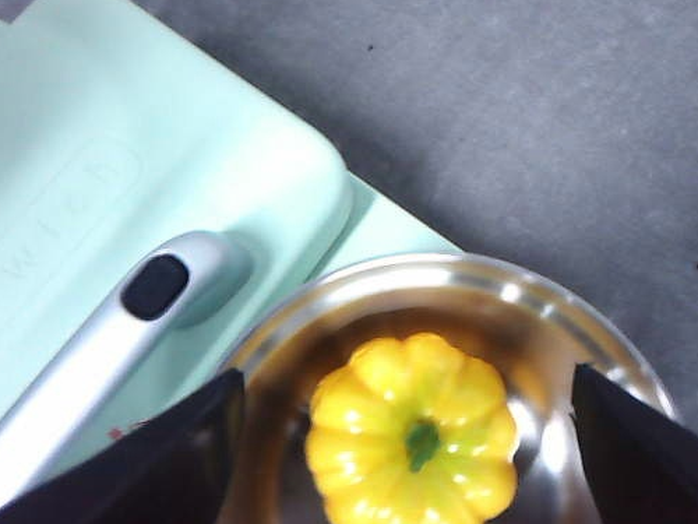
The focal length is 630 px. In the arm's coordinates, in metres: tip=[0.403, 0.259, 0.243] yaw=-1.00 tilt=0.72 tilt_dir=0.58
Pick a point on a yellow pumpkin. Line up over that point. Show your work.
Yellow pumpkin: pixel (412, 446)
Where the gripper would land: (408, 421)
Gap right in the picture: about 0.001 m
Gap up in the picture: about -0.008 m
Picture right, in the arm's axes = (cos(yaw), sin(yaw)) = (cos(-1.00), sin(-1.00)) = (0.540, -0.841)
Picture up, in the arm's axes = (-sin(yaw), cos(yaw)) = (0.841, 0.540)
Move = gap right * picture right + gap up * picture up = 0.001 * (0.540, -0.841) + (-0.008) * (0.841, 0.540) = (-0.006, -0.005) m
Target = tip + move = (0.403, 0.259) + (-0.006, -0.005) = (0.397, 0.254) m
Distance to move = sqrt((-0.006)^2 + (-0.005)^2) = 0.008 m
Lined up to begin with (within 0.02 m)? 0.008 < 0.02, so yes
